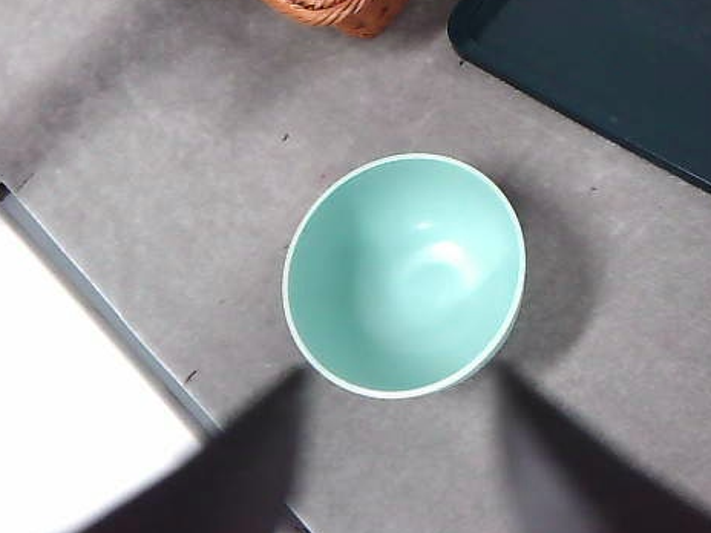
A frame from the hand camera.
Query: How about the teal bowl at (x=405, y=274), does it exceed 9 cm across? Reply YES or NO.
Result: YES
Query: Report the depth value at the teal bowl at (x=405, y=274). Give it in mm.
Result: 381
